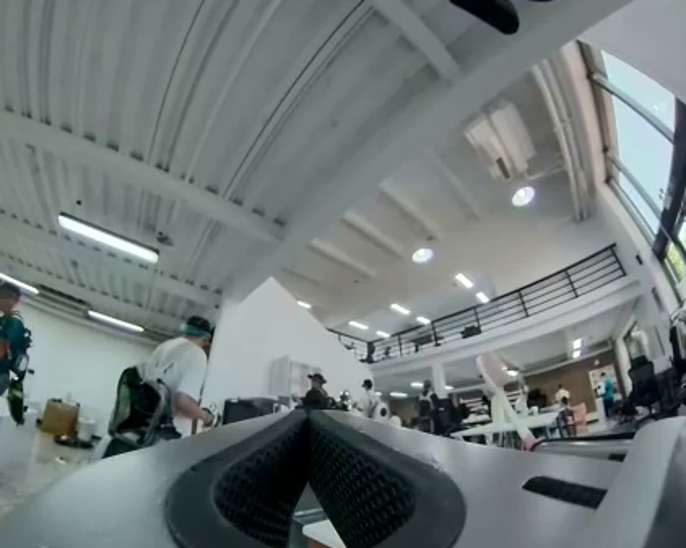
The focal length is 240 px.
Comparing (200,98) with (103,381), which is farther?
(103,381)

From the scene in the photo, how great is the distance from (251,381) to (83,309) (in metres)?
3.873

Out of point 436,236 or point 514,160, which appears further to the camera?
point 436,236

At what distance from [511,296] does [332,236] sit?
5.041 metres

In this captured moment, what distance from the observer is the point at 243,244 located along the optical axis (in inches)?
100.46

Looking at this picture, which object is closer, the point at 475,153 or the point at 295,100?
the point at 295,100

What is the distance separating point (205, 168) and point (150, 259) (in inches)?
47.80

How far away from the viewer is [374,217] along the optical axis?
6.488 metres

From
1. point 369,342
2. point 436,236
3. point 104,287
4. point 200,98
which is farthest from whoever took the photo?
point 369,342

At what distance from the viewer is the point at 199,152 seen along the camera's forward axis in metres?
1.447

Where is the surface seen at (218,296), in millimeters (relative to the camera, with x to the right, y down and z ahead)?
(-1895, 338, 3428)

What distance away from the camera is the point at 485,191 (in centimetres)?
577.2

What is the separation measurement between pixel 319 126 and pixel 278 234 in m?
1.064

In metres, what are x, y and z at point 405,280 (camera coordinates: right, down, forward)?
(2.018, 0.198, 7.940)

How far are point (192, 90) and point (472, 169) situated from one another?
5.733 m

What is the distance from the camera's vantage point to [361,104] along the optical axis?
1.478 metres

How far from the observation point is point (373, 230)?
6.888 metres

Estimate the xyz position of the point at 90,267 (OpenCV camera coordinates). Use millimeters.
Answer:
(-3870, -174, 2609)

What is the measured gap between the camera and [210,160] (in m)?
1.668

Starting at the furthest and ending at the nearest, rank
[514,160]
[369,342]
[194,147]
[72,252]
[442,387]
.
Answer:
[369,342]
[442,387]
[514,160]
[72,252]
[194,147]

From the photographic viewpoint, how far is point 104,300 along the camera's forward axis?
3.244 meters

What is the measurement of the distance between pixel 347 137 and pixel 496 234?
20.753 ft

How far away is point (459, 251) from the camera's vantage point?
23.093ft
